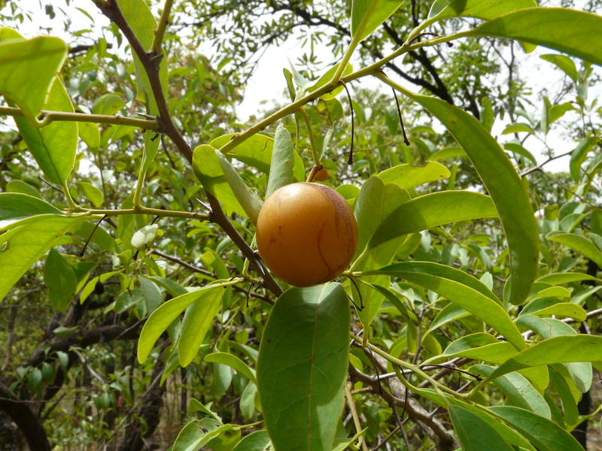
Q: What is the Euclidean distance between the ripe fruit on branch at 306,234 and pixel 499,171?
A: About 5.2 centimetres
Q: Camera distance of the green leaf at 497,189?
A: About 13.7 centimetres
Q: How far back from the lens is the ripe fruit on branch at 306,234?
A: About 14.5 centimetres
Q: Distance from camera to pixel 521,228: does it exceed 7.2 centimetres? Write 1 for yes and 0 for no.
A: 1
Q: Say the depth of pixel 499,171.
A: About 13.8 centimetres
Q: Estimate the distance between the camera and pixel 25,210.
A: About 18.4 centimetres
